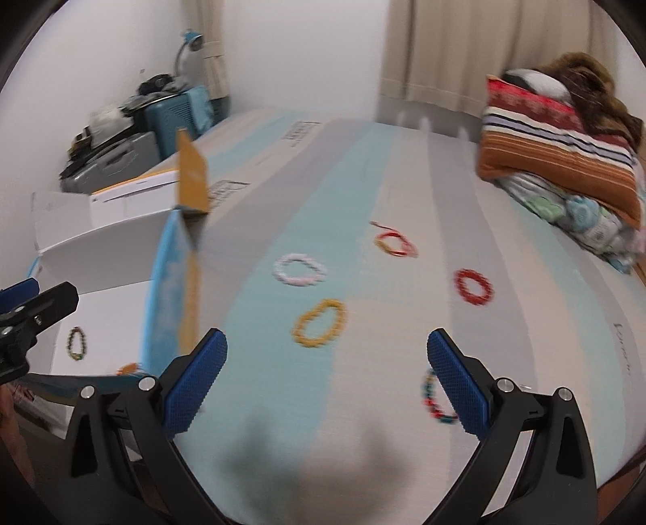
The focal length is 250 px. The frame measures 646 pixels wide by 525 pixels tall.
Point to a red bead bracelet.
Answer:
[474, 287]

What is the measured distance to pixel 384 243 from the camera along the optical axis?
43.4 centimetres

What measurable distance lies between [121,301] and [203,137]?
34.26 inches

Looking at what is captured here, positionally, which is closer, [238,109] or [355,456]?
[355,456]

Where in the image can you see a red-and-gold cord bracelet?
[395, 244]

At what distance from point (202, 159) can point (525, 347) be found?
2.185ft

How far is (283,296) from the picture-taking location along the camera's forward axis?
336 millimetres

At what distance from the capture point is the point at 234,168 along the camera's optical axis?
68.8 cm

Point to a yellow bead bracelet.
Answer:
(319, 329)

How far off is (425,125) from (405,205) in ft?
2.48

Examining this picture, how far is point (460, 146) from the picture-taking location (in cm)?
88.9

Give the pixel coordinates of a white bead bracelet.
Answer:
(300, 270)

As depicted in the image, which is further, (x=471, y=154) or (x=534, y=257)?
(x=471, y=154)

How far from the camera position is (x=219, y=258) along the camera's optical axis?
385 millimetres

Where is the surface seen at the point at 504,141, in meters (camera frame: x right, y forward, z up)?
(0.568, 0.588, 0.396)

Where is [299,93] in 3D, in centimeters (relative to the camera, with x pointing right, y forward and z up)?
(-15.3, 102.1, 84.4)

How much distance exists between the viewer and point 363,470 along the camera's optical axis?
0.589 ft

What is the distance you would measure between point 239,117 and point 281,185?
0.76 meters

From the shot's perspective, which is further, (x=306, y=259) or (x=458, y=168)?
(x=458, y=168)

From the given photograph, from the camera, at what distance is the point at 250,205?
0.52m

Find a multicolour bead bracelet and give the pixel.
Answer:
(435, 397)

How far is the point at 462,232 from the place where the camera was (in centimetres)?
48.7

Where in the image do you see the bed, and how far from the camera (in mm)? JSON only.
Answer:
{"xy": [363, 169], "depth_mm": 686}
